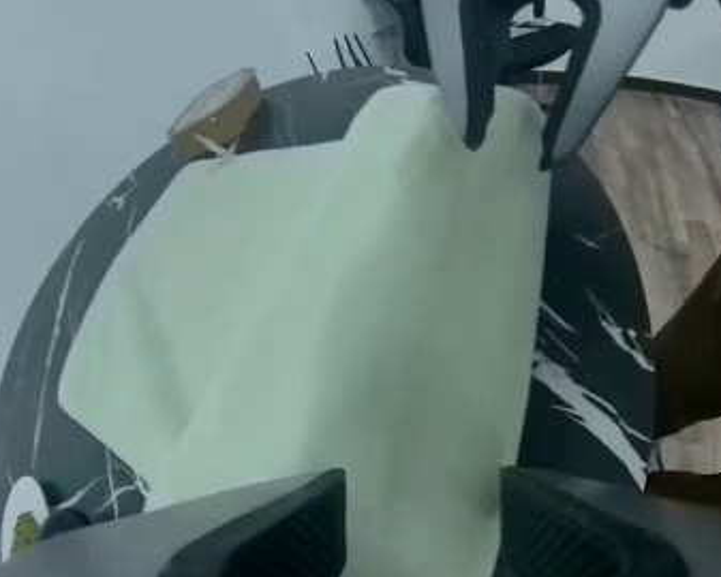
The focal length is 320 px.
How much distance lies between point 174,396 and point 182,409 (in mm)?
16

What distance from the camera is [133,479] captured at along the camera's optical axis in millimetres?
182

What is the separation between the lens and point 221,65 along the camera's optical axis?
0.837 meters

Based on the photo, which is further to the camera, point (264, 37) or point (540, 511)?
point (264, 37)

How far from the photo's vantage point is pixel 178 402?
0.198 metres

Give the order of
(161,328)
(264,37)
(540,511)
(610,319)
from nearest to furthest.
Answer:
1. (540,511)
2. (610,319)
3. (161,328)
4. (264,37)

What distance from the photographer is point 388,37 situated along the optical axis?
132.1cm

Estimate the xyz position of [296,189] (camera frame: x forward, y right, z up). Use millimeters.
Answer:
(279, -57, 86)

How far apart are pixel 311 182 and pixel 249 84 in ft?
0.930

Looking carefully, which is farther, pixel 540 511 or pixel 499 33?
pixel 499 33

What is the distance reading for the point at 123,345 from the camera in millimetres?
260

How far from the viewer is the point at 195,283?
0.260 meters

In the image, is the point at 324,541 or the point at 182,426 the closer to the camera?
the point at 324,541

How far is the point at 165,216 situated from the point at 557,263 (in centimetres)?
38.9

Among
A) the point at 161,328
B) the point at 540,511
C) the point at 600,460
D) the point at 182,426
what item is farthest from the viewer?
the point at 161,328

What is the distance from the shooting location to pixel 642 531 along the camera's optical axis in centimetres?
3.7

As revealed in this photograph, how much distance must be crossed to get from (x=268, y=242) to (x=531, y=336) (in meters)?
0.199

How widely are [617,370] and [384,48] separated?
1697mm

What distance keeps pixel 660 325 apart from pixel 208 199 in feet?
3.486

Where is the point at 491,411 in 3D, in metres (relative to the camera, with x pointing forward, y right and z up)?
(0.125, 0.056, -0.053)

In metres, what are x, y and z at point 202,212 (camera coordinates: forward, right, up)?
(0.319, -0.161, 0.078)

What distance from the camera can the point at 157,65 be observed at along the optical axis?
676 millimetres

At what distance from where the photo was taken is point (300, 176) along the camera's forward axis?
28.9 centimetres
